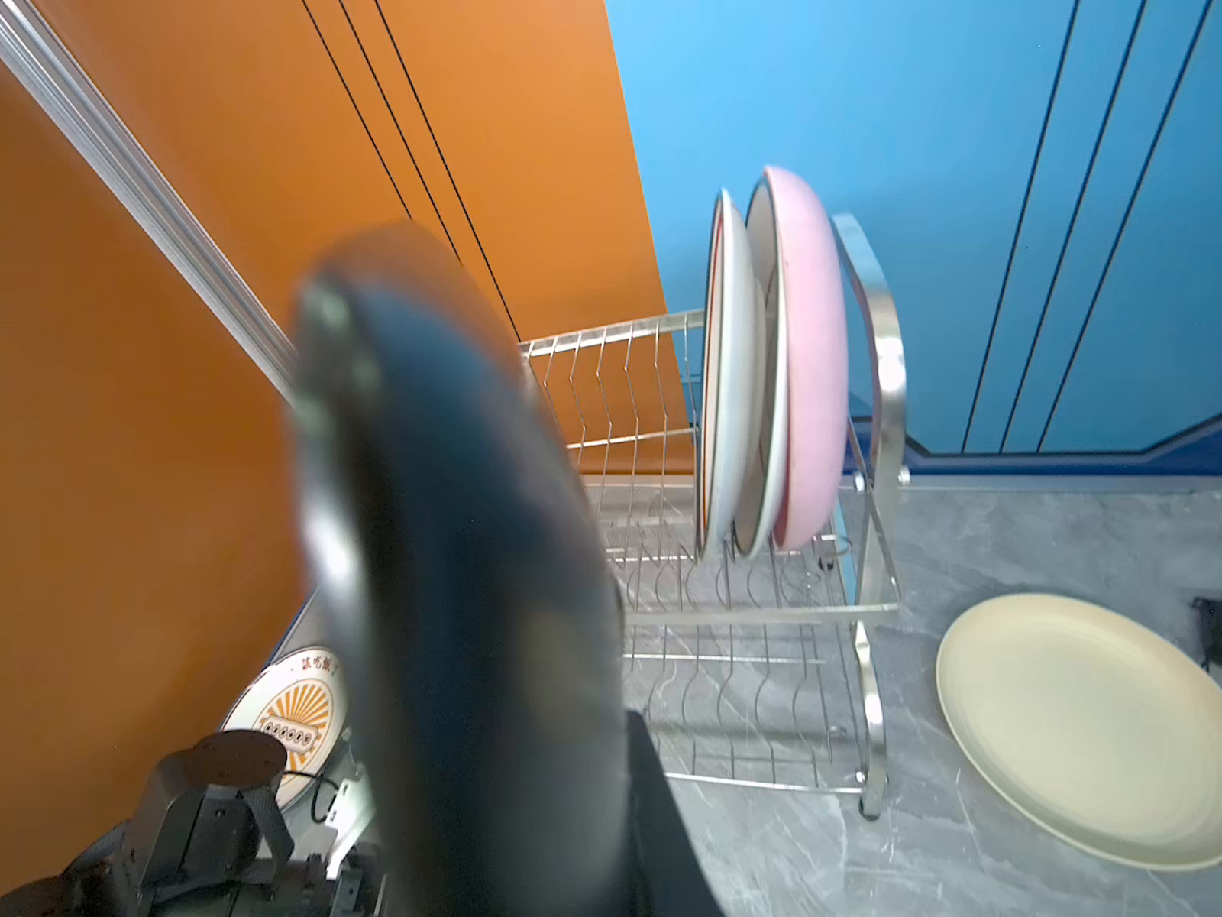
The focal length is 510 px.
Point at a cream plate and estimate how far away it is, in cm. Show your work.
Location: (1093, 724)
Edge pixels: (1040, 824), (1163, 640)
Size in the image = √((1163 − 1040)² + (824 − 640)²) = 221 px
Actual size ≈ 18.4 cm
Depth = focal length × actual size ÷ size in the image = 510 × 18.4 ÷ 221 = 42.5 cm
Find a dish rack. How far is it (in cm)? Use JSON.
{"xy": [747, 647], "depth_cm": 55.9}
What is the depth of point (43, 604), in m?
0.57
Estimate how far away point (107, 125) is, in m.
0.57
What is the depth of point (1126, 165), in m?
0.40
